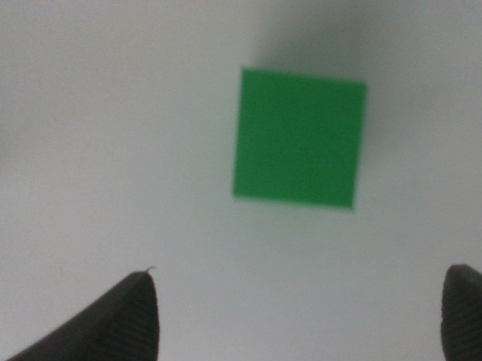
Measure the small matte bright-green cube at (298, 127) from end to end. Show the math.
Actual span: about 4.8 cm
Edge pixels: (291, 200), (304, 76)
Span in the image = sqrt((304 - 291)^2 + (200 - 76)^2) = 125 px
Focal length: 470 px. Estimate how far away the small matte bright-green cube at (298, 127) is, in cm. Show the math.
Depth = focal length * actual span / span in the image = 470 * 4.8 / 125 = 18.0 cm
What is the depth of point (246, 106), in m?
0.178
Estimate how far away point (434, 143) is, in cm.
23.5
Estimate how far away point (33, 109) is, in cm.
22.3
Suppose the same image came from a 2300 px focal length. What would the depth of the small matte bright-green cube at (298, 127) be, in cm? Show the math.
Depth = focal length * actual span / span in the image = 2300 * 4.8 / 125 = 88.3 cm
